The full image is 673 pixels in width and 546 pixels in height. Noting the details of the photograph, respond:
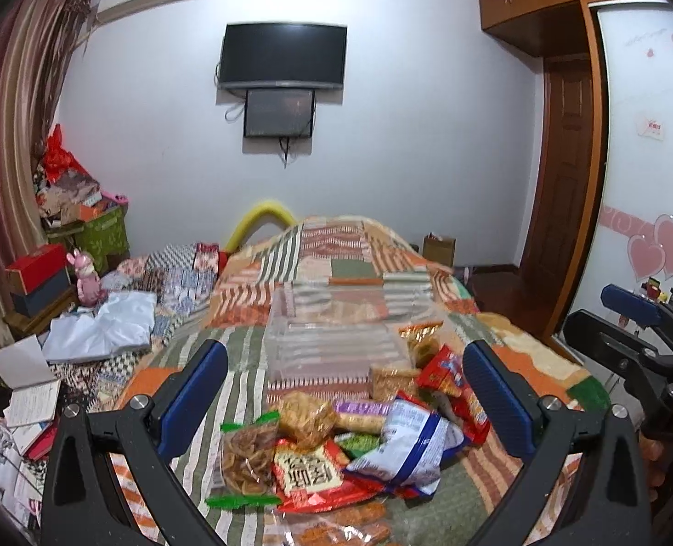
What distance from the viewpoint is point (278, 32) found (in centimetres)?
115.6

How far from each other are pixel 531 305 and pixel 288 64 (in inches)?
92.75

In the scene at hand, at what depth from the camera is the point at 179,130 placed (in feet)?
4.435

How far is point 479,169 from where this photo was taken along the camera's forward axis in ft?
5.997

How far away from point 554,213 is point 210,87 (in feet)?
8.498

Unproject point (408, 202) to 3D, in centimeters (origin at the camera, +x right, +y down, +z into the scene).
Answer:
(48.6, -47.8, 183.8)

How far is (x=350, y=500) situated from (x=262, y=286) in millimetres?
490

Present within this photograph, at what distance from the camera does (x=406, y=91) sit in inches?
59.21

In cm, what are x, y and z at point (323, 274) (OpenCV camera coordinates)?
(-3.1, 0.3, 66.6)

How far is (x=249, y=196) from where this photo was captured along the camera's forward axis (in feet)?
5.311

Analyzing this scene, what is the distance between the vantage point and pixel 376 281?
616 millimetres

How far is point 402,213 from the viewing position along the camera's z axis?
1863 millimetres

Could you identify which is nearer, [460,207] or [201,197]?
[201,197]

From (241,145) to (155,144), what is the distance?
0.581 m

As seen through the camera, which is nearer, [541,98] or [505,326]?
[505,326]

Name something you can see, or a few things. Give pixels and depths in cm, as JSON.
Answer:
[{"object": "snacks", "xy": [345, 443], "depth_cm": 25.3}]

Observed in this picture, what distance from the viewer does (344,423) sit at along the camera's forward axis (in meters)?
0.270

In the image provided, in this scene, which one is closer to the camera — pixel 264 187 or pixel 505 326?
pixel 505 326
